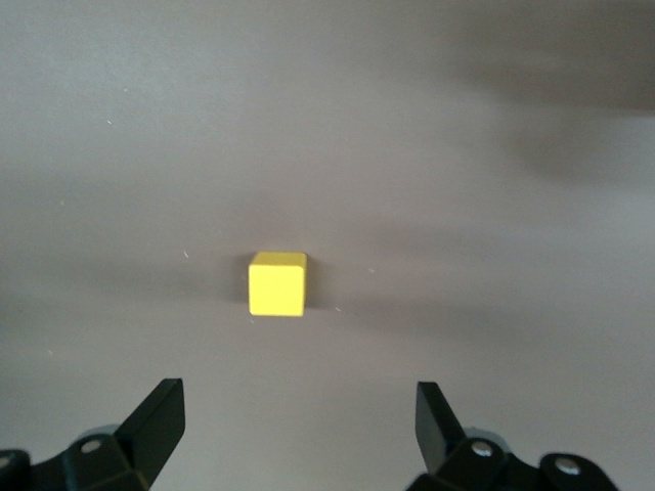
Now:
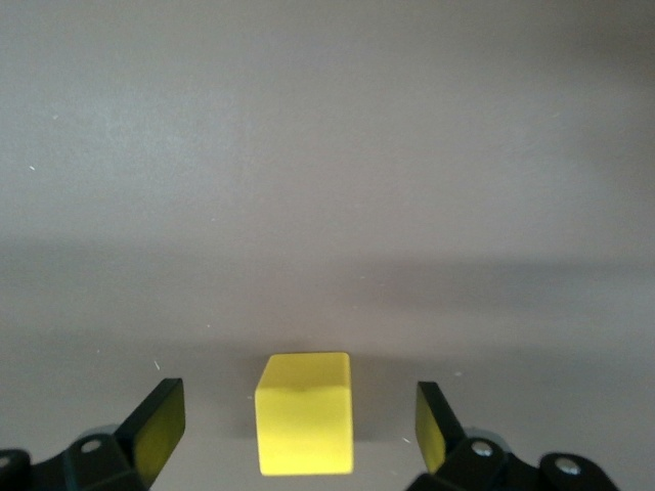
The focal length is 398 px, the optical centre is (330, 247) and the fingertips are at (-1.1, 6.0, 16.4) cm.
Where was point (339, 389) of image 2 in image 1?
[298, 268]
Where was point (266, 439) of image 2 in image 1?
[254, 293]
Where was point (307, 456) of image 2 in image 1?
[277, 304]
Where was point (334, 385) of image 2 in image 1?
[295, 265]
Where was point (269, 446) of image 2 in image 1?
[256, 297]
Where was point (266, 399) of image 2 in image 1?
[256, 270]
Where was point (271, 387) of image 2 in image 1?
[259, 264]
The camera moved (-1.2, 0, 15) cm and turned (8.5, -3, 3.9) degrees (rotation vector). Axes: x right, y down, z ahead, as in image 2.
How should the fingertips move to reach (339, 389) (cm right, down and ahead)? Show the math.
Same point in image 1: (298, 268)
Lens distortion: small
Corrected for the turn = (298, 268) rotated by (-8.5, 3, -3.9) degrees = (322, 329)
Disparity in y = 329 − 389 = -60 px
Pixels from centre = 329 − 247 = 82 px
Depth = (focal length × move down − pixels from centre × move ahead) / disparity = (398 × 0 − 82 × 15) / (-60) = (0 − 1230) / (-60) = -1230 / (-60) = 20.5 cm
Right of the camera = (x − centre x) × depth / focal length = (339 − 330) × 20.5 / 398 = 0.5 cm
Down from the camera = (y − centre y) × depth / focal length = (389 − 247) × 20.5 / 398 = 7.3 cm
Offset = (right, down, depth) − fingertips = (0.5, 7.3, 20.5) − (-1.1, 6.0, 16.4) = (1.6, 1.3, 4.1) cm
Would the fingertips close on that exact spot? no
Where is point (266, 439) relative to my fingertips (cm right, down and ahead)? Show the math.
Same point in image 1: (254, 293)
Lens distortion: small
Corrected for the turn = (254, 293) rotated by (-8.5, 3, -3.9) degrees = (279, 358)
Disparity in y = 358 − 439 = -81 px
Pixels from centre = 358 − 247 = 111 px
Depth = (focal length × move down − pixels from centre × move ahead) / disparity = (398 × 0 − 111 × 15) / (-81) = (0 − 1665) / (-81) = -1665 / (-81) = 20.6 cm
Right of the camera = (x − centre x) × depth / focal length = (266 − 330) × 20.6 / 398 = -3.3 cm
Down from the camera = (y − centre y) × depth / focal length = (439 − 247) × 20.6 / 398 = 9.9 cm
Offset = (right, down, depth) − fingertips = (-3.3, 9.9, 20.6) − (-1.1, 6.0, 16.4) = (-2.2, 3.9, 4.2) cm
Would the fingertips close on that exact spot? no
